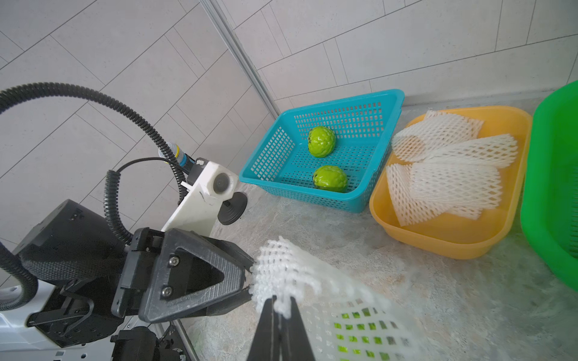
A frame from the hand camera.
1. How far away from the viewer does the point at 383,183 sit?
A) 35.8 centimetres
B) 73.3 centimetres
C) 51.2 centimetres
A) 35.8 centimetres
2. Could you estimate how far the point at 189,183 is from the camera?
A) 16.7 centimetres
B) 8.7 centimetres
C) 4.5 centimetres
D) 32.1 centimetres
A) 16.7 centimetres
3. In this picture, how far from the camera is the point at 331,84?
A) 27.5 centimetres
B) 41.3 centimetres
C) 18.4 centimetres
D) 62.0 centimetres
D) 62.0 centimetres
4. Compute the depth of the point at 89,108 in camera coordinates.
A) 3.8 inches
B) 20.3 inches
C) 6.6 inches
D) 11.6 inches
B) 20.3 inches
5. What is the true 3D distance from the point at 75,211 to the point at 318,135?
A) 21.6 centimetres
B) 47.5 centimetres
B) 47.5 centimetres
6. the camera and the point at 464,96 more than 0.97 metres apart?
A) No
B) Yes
A) No
